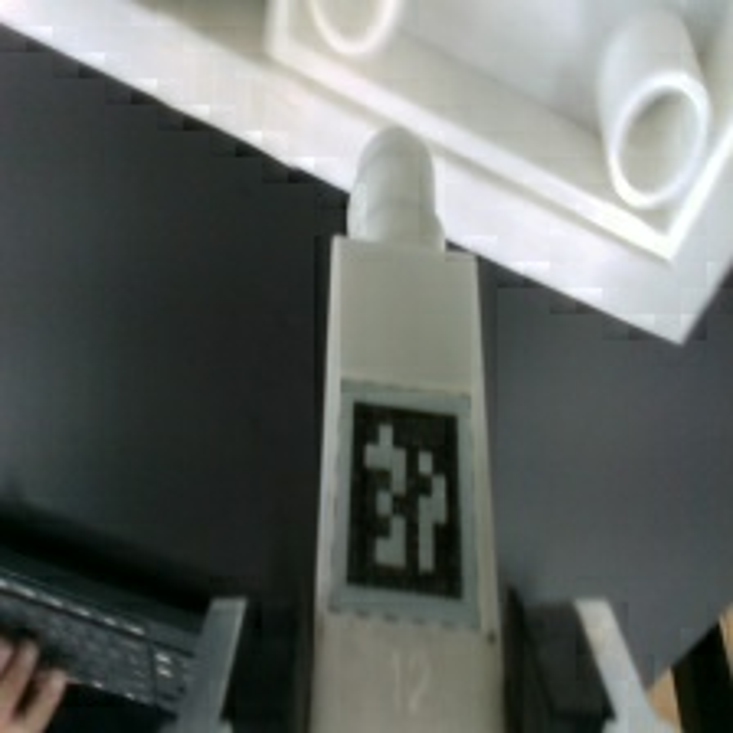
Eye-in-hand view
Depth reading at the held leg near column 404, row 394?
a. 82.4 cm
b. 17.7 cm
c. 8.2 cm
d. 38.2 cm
c
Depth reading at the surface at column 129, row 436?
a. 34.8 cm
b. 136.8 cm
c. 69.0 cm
a
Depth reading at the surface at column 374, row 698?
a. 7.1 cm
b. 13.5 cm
a
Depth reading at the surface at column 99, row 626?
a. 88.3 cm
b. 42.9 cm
b
